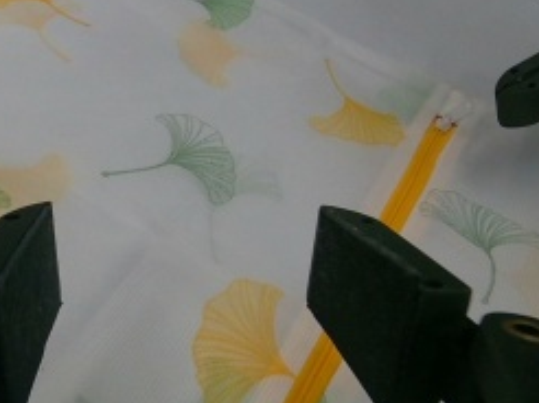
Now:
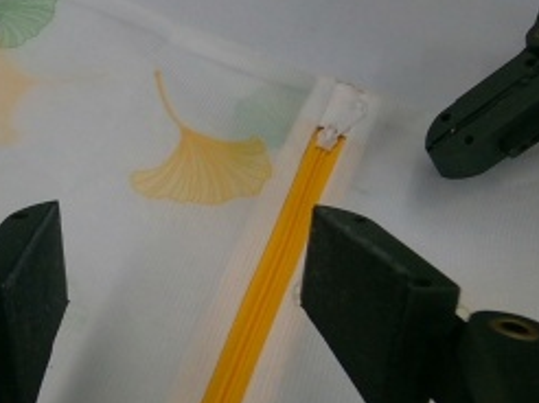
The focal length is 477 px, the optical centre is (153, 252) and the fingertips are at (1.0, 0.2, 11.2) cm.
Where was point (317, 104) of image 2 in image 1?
[437, 100]
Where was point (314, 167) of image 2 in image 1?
[433, 140]
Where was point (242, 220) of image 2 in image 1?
[384, 159]
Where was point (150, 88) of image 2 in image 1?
[321, 68]
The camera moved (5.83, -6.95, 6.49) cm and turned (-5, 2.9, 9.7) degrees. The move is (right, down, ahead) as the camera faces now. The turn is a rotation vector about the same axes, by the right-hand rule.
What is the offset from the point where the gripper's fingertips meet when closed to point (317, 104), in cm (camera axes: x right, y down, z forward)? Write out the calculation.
In image 1: (437, 100)
Lens distortion: small
With the camera's turn undone = (437, 100) rotated by (5, -2.9, -9.7) degrees = (382, 13)
Disparity in y = 13 − 104 = -91 px
Pixels from centre = 13 − 252 = -239 px
Depth = (focal length × move down − pixels from centre × move ahead) ÷ disparity = (477 × (-6.95) − (-239) × 6.49) ÷ (-91) = (-3315.15 − (-1551.11)) ÷ (-91) = -1764.04 ÷ (-91) = 19.4 cm
Right of the camera = (x − centre x) × depth ÷ focal length = (317 − 153) × 19.4 ÷ 477 = 6.7 cm
Down from the camera = (y − centre y) × depth ÷ focal length = (104 − 252) × 19.4 ÷ 477 = -6.0 cm
From the fingertips = (right, down, depth) − fingertips = (6.7, -6.0, 19.4) − (1.0, 0.2, 11.2) = (5.7, -6.2, 8.2) cm
Between the fingers? no
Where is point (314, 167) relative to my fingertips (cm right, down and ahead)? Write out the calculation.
In image 1: (433, 140)
Lens distortion: small
With the camera's turn undone = (433, 140) rotated by (5, -2.9, -9.7) degrees = (383, 55)
Disparity in y = 55 − 167 = -112 px
Pixels from centre = 55 − 252 = -197 px
Depth = (focal length × move down − pixels from centre × move ahead) ÷ disparity = (477 × (-6.95) − (-197) × 6.49) ÷ (-112) = (-3315.15 − (-1278.53)) ÷ (-112) = -2036.62 ÷ (-112) = 18.2 cm
Right of the camera = (x − centre x) × depth ÷ focal length = (314 − 153) × 18.2 ÷ 477 = 6.1 cm
Down from the camera = (y − centre y) × depth ÷ focal length = (167 − 252) × 18.2 ÷ 477 = -3.2 cm
From the fingertips = (right, down, depth) − fingertips = (6.1, -3.2, 18.2) − (1.0, 0.2, 11.2) = (5.1, -3.4, 7.0) cm
Between the fingers? no
